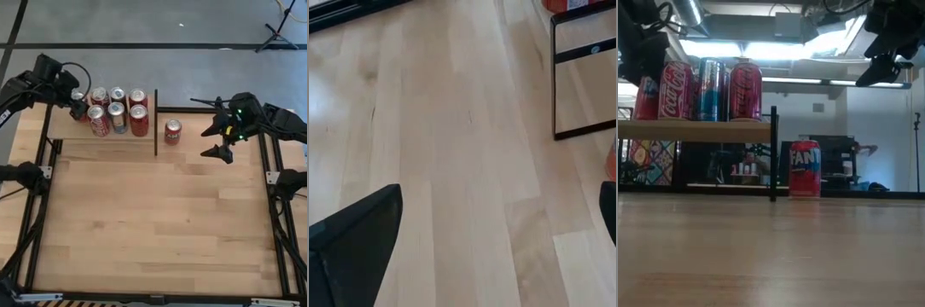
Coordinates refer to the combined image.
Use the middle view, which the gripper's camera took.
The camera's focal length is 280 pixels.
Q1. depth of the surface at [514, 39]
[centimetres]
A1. ~46.5 cm

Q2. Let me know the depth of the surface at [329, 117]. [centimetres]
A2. ~50.1 cm

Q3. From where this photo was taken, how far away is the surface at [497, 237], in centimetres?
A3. ~32.2 cm

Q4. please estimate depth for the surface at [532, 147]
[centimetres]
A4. ~36.2 cm

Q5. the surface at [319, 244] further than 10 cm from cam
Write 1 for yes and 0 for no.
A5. 0

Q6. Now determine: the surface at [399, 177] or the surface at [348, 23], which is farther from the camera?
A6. the surface at [348, 23]

